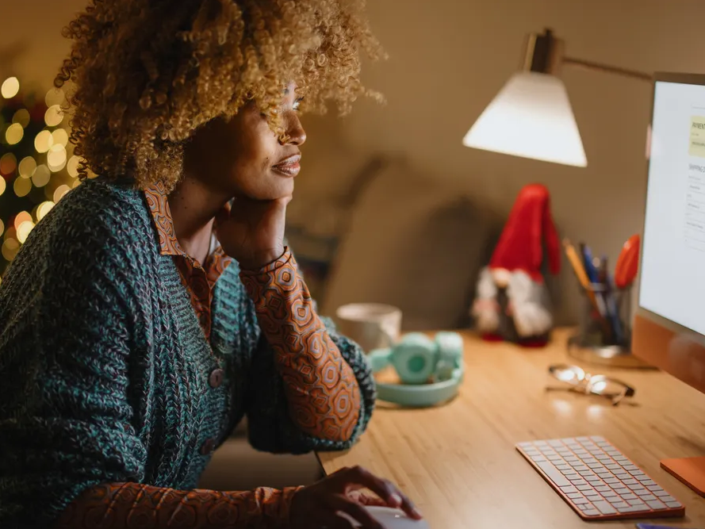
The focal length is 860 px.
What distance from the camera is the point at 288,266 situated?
1.26m

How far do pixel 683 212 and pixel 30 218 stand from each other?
191 cm

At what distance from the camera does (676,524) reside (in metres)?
1.06

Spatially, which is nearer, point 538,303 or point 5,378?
point 5,378

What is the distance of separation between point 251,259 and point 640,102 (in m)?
1.18

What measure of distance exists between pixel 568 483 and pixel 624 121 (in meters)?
1.13

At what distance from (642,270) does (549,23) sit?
33.3 inches

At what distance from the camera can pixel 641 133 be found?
204cm

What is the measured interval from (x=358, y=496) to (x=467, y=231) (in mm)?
1116

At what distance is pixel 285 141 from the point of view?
1.19 m

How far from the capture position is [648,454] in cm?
126

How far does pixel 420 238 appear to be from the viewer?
2048 mm

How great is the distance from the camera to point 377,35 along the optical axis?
75.5 inches

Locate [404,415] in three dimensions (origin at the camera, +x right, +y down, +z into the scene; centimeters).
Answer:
(9, 25, 143)

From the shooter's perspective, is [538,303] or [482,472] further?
[538,303]

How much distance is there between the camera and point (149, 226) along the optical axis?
1.10 m

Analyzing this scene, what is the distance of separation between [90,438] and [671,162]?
0.89 metres

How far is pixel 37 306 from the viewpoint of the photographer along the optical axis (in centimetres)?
97

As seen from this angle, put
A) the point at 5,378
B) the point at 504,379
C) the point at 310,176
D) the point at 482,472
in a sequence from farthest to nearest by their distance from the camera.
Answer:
the point at 310,176 → the point at 504,379 → the point at 482,472 → the point at 5,378

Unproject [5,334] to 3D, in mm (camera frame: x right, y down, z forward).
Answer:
(-411, 83, 1005)

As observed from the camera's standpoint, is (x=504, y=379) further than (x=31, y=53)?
No

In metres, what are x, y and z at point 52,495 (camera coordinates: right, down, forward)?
(-0.33, 0.25, 0.93)

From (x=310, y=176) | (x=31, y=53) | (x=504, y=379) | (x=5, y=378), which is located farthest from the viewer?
(x=31, y=53)
